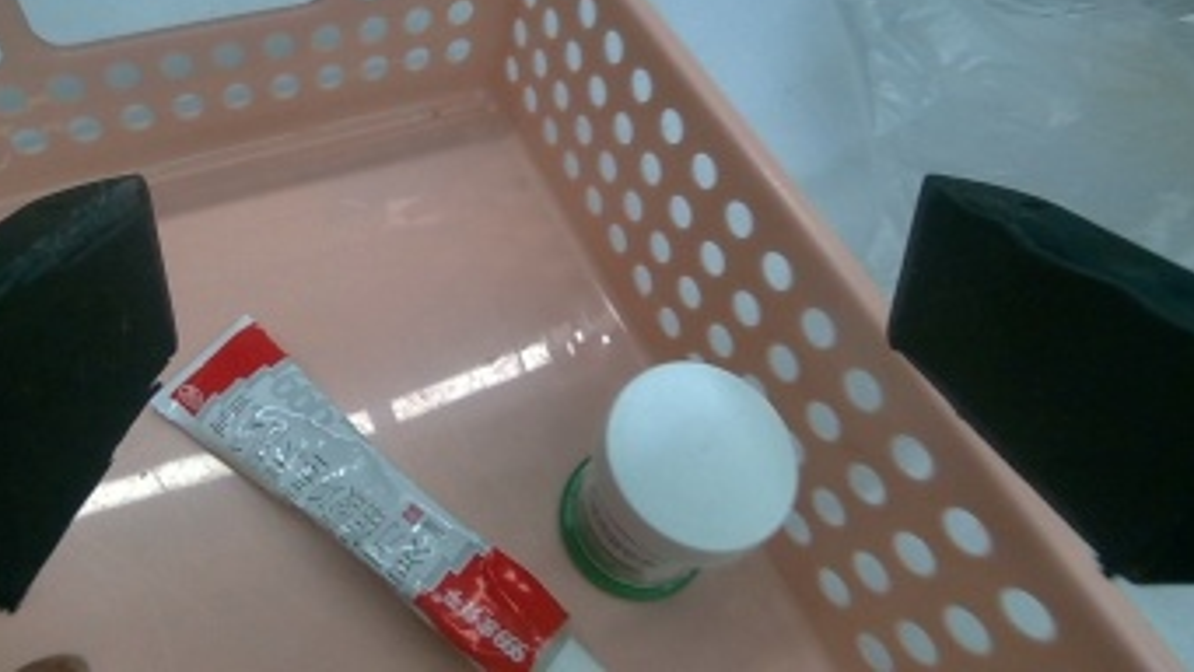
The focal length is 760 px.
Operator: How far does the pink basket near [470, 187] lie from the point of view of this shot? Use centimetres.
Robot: 25.5 centimetres
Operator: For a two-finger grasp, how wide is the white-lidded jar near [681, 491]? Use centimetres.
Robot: 3.6 centimetres
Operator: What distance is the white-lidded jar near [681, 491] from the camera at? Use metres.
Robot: 0.150 metres
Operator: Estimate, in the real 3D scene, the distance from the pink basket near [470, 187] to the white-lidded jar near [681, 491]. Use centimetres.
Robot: 13.3 centimetres
